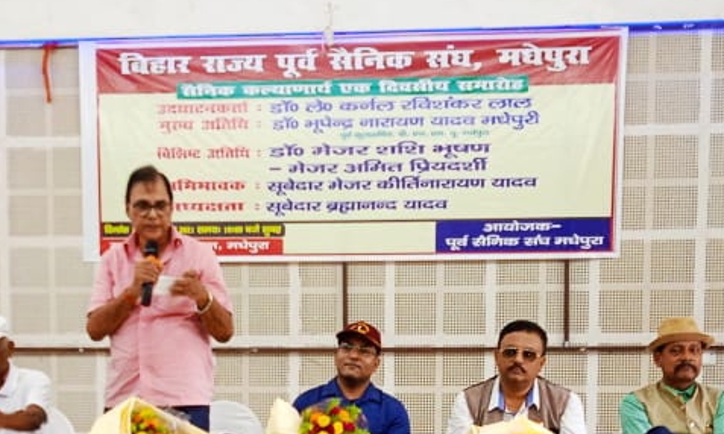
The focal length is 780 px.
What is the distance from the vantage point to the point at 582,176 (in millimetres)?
4139

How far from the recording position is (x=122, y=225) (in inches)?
160

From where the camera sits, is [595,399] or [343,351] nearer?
[343,351]

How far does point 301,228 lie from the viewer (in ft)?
13.4

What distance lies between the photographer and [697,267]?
4.20m

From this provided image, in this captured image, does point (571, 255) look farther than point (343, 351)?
Yes

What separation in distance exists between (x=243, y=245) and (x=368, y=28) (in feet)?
4.26

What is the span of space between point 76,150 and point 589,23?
2729 millimetres

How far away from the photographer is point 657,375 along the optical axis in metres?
4.20

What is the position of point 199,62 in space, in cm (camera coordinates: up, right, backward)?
(81, -85, -406)

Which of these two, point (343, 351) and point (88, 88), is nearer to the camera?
point (343, 351)

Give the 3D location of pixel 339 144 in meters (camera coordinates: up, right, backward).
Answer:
(0.37, -0.13, -4.10)

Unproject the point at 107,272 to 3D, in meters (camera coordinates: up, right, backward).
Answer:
(-0.21, -0.97, -2.87)

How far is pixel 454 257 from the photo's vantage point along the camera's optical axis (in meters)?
4.13

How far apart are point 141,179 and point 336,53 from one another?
5.37 ft

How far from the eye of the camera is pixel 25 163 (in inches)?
159

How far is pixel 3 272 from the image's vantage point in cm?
404

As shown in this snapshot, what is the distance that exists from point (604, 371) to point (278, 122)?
2.14m

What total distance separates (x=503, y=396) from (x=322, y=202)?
5.23 ft

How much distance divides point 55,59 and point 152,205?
175cm

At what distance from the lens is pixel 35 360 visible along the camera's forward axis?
4057mm
